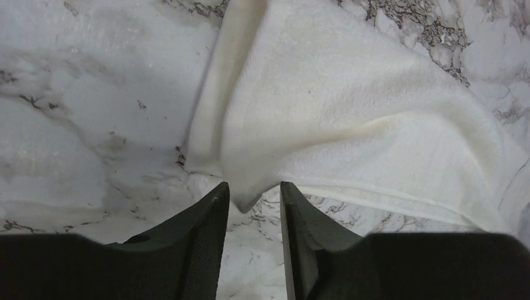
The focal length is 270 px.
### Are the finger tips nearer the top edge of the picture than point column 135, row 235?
Yes.

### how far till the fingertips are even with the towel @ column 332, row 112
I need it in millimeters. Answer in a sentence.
To be level with the towel @ column 332, row 112, the gripper must still advance 78 mm.

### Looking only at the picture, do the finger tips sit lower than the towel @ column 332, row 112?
Yes.

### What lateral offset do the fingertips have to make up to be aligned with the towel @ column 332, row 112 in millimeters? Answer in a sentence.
Taken left-right from the claw, the towel @ column 332, row 112 is located 58 mm right.

